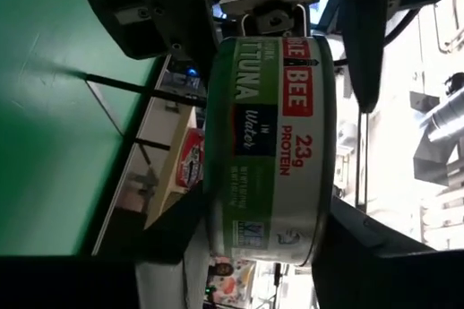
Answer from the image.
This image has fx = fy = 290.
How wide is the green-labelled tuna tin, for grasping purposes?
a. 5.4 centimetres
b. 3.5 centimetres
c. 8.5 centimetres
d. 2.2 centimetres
b.
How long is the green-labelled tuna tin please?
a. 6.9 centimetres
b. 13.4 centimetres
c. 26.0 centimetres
a.
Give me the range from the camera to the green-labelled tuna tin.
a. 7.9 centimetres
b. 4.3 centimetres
a.
